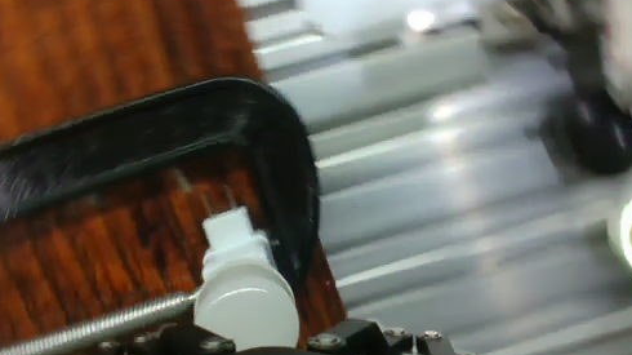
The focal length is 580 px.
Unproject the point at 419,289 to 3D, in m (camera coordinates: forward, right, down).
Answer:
(0.388, 0.068, 0.073)

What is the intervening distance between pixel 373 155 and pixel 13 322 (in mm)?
254

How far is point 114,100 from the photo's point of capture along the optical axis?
35.3 cm

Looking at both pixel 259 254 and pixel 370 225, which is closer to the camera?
pixel 259 254

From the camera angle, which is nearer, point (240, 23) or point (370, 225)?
point (240, 23)

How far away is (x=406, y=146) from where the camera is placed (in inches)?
14.73

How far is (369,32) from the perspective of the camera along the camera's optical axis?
0.362 meters

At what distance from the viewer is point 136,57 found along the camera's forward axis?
1.151ft

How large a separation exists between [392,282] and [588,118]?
0.509 feet

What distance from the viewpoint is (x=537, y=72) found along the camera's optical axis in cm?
37.4

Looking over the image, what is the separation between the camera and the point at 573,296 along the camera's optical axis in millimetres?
397

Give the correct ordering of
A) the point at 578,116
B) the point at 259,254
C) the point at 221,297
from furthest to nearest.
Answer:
the point at 578,116, the point at 259,254, the point at 221,297

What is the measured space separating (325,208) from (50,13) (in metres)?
0.207

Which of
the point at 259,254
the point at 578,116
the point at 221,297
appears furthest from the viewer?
the point at 578,116

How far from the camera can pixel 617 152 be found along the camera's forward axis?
1.169 feet

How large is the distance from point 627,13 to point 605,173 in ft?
0.619

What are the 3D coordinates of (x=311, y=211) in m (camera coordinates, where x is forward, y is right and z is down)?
(0.356, -0.003, 0.020)

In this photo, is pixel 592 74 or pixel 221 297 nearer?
pixel 221 297

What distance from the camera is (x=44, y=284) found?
36.5 cm

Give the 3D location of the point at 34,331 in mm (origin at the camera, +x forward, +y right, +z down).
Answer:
(368, -181, 99)

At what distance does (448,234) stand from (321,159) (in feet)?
0.314

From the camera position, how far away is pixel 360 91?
36.7 centimetres

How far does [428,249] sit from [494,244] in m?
0.043
